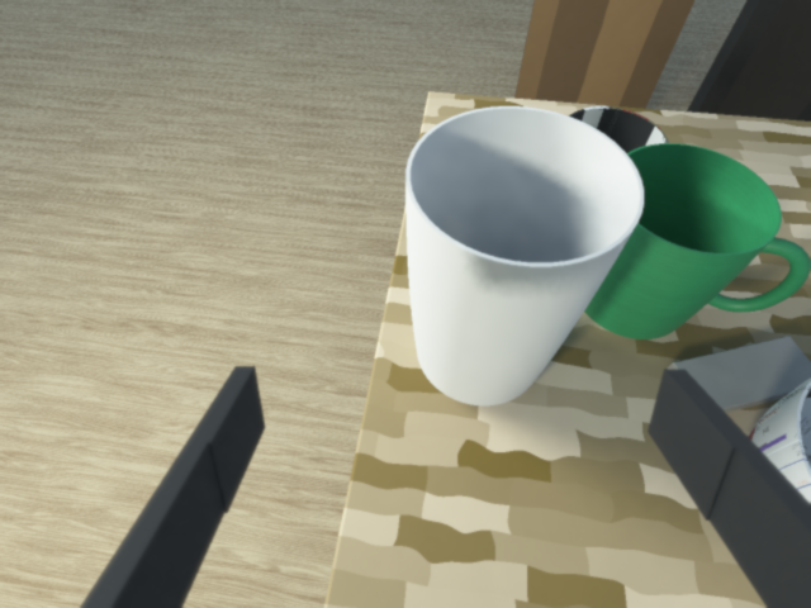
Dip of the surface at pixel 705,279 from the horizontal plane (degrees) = 89
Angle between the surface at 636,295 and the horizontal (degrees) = 87
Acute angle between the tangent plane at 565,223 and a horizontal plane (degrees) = 88
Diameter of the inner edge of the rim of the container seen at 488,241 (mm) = 101
